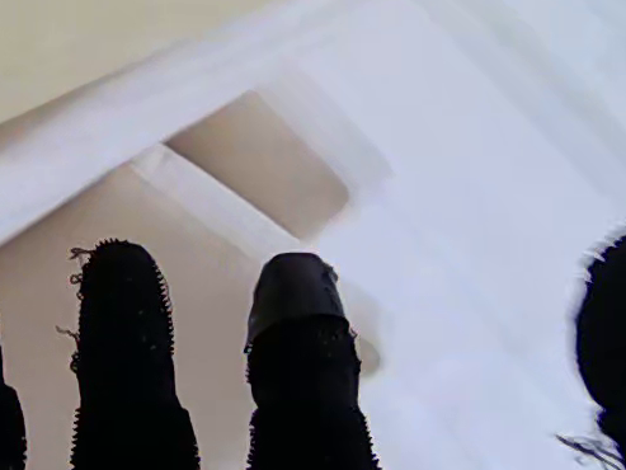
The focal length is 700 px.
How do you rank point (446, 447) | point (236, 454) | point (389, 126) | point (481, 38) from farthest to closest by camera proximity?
point (481, 38) → point (389, 126) → point (446, 447) → point (236, 454)

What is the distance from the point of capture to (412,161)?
0.576 meters

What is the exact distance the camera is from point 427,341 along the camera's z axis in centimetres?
51.8

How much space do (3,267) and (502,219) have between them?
1.251 feet

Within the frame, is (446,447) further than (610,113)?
No

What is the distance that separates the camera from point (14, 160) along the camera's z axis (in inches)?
16.82

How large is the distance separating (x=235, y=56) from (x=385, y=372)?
25.5 centimetres

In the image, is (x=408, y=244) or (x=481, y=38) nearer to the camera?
(x=408, y=244)

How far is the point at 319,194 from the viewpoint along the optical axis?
1.729 ft

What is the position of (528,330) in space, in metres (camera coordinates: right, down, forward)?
(0.149, 0.069, 0.558)

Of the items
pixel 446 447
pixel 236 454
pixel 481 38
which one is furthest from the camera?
pixel 481 38

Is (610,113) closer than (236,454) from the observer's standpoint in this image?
No

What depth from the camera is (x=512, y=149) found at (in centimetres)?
62.7

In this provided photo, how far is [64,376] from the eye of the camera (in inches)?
15.89

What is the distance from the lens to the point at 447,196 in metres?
0.577

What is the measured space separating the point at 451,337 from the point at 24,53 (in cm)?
34.7

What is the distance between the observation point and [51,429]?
1.277 ft

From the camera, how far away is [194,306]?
44.6 cm

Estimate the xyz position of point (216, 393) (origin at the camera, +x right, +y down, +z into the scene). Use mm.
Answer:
(-60, 97, 430)

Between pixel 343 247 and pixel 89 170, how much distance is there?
0.189m

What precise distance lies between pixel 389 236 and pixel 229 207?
126 millimetres

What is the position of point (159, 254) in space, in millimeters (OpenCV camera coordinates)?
(-102, 13, 451)

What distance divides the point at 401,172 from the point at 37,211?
0.925ft
